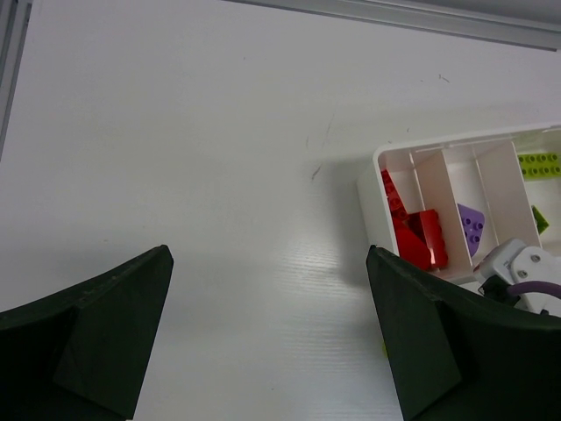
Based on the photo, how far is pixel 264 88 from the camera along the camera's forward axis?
0.420 m

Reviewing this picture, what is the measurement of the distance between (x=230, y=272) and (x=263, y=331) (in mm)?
75

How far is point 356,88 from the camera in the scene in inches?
17.17

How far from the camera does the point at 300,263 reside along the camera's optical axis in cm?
39.3

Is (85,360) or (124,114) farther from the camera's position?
(124,114)

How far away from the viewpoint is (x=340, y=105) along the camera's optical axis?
429mm

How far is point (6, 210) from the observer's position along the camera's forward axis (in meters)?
0.363

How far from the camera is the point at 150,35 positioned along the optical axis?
0.412 m

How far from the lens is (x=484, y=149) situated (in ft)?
1.289

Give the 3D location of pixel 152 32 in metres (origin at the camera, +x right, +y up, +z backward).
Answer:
(-0.160, 0.217, -0.413)

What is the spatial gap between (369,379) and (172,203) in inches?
11.69

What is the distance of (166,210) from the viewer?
384mm

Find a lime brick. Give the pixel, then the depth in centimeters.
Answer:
[540, 163], 42.9 centimeters

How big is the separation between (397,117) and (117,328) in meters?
0.417

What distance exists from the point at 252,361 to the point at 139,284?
289mm

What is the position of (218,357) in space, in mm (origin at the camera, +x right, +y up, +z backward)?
(-70, -157, -367)

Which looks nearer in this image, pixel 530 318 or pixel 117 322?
pixel 530 318

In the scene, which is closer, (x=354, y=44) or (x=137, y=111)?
(x=137, y=111)

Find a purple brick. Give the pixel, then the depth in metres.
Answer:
[473, 230], 0.399 metres
